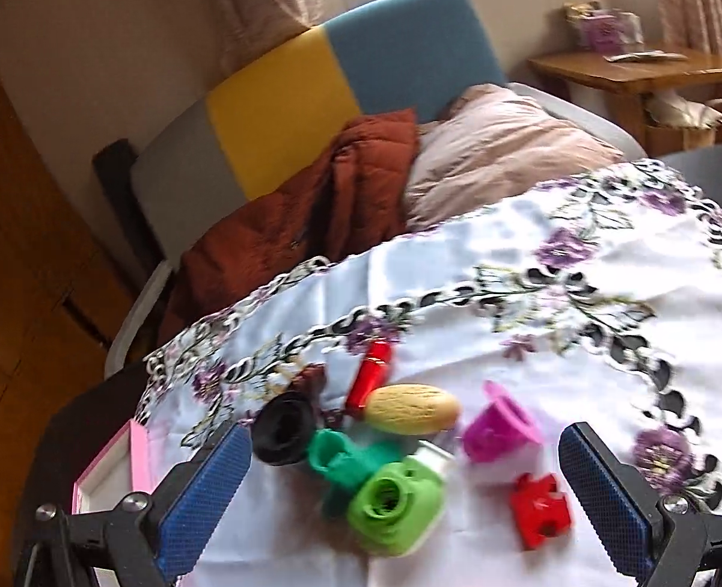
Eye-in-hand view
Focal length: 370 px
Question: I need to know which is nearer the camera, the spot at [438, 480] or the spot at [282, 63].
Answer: The spot at [438, 480]

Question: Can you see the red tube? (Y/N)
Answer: Y

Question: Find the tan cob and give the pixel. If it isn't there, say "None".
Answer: [413, 409]

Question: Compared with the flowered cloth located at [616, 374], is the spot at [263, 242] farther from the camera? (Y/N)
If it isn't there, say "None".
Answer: Y

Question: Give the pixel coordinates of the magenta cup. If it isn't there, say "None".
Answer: [497, 429]

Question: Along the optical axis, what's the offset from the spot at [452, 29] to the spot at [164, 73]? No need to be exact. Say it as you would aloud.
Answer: Twenty-five centimetres

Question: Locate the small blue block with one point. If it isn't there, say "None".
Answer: None

